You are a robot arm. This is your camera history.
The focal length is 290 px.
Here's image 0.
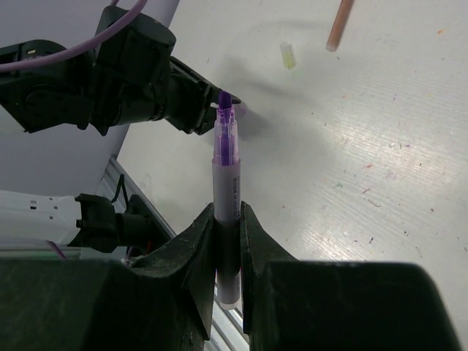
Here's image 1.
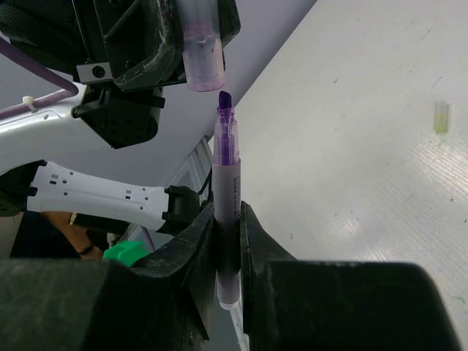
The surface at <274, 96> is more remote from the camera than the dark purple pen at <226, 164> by 52.0 cm.
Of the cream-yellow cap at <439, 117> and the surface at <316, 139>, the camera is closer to the cream-yellow cap at <439, 117>.
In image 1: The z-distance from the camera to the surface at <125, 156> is 76.6 cm.
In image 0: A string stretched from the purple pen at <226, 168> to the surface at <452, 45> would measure 30.1 cm.
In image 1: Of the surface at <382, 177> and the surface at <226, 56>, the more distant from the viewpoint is the surface at <226, 56>.
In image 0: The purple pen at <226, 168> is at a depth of 10.8 cm.
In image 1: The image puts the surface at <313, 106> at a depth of 52.9 cm.
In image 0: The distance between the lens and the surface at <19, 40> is 56.3 cm.
